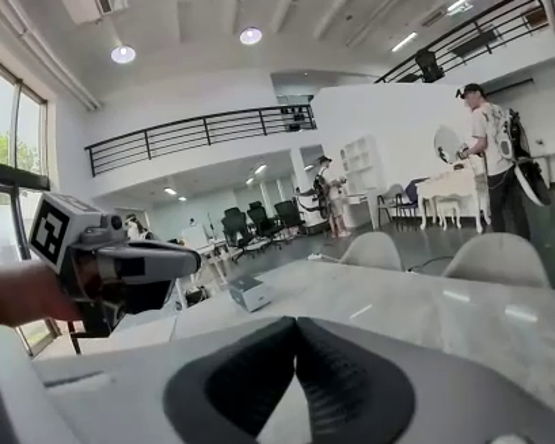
Comparing the spot at pixel (192, 234) with the spot at pixel (163, 212), the nearer to the camera is the spot at pixel (192, 234).
The range from the camera to the spot at pixel (406, 150) is 3.4 m.
The image puts the spot at pixel (481, 220) at a depth of 2.2 m.
From where the picture was taken, the spot at pixel (158, 118) is about 4.7 m away.
The spot at pixel (201, 116) appears at a camera distance of 5.0 m.
Looking through the camera, the spot at pixel (250, 150) is about 5.3 m away.
